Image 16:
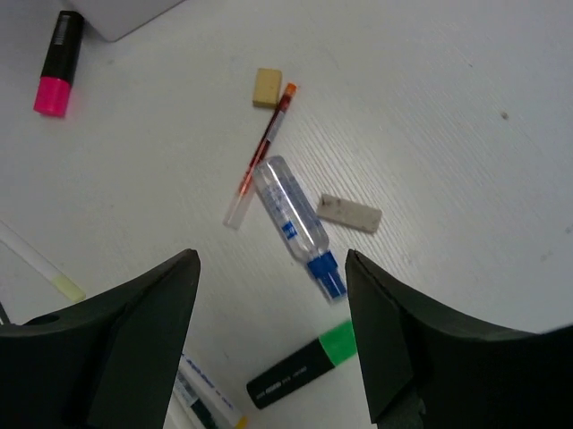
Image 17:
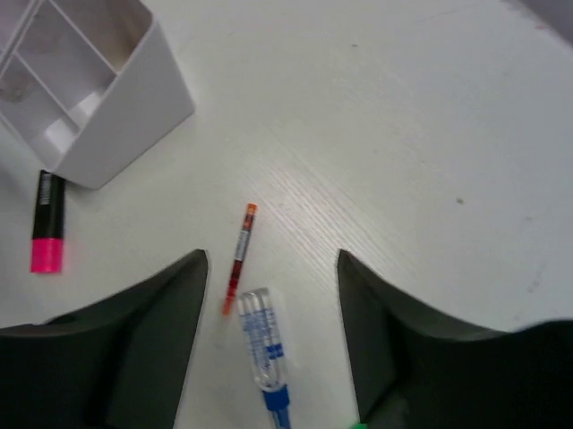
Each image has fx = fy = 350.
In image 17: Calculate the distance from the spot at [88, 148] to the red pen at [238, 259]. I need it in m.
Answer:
0.166
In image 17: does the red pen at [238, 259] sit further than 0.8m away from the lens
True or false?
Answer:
false
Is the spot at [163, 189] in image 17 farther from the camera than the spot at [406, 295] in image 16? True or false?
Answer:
true
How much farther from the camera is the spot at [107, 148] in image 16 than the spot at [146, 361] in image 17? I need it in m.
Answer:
0.249
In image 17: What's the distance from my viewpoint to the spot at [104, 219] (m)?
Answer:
0.358
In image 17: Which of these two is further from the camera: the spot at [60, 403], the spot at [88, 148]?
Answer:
spot at [88, 148]
